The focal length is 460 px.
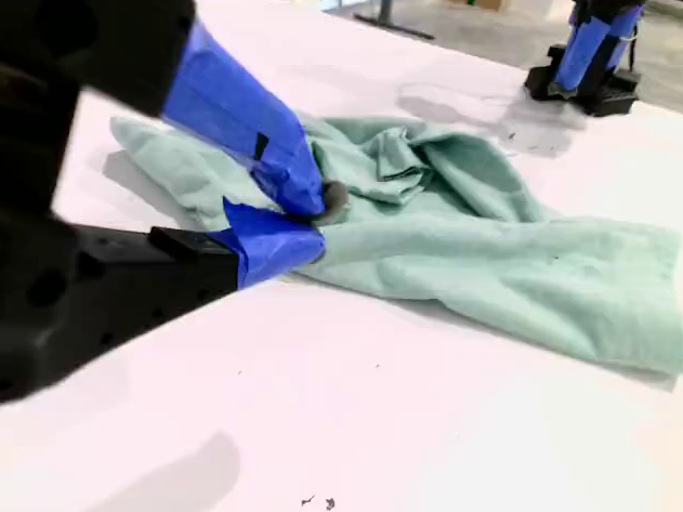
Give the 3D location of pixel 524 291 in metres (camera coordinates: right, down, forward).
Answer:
(0.082, 0.018, 0.205)

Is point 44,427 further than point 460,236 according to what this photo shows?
No

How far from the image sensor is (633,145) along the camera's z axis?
1.223ft

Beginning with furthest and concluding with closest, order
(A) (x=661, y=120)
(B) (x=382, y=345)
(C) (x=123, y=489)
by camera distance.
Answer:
(A) (x=661, y=120) → (B) (x=382, y=345) → (C) (x=123, y=489)

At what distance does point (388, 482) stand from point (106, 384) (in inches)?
4.00

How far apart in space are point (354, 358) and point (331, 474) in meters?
0.047

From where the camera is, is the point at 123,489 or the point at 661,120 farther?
the point at 661,120

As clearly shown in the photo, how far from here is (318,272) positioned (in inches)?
8.47

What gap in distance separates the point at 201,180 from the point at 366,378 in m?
0.140

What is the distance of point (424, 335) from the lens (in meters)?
0.195

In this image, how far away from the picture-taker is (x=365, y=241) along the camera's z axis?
8.34 inches

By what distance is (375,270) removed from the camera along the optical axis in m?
0.215

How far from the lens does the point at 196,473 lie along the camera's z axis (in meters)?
0.147

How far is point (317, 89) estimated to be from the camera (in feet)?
1.389

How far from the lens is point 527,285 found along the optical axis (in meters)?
0.204

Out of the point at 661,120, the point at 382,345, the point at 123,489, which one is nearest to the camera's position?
the point at 123,489

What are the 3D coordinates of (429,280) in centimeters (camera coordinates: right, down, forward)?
(3.9, 1.2, 20.7)

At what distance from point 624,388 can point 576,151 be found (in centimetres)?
24.1

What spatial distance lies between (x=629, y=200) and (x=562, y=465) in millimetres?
218

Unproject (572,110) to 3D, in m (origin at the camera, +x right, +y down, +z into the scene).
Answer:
(0.217, -0.150, 0.430)

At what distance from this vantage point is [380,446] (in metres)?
0.156

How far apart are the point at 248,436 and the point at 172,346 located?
0.051m

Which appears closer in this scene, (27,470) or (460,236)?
(27,470)
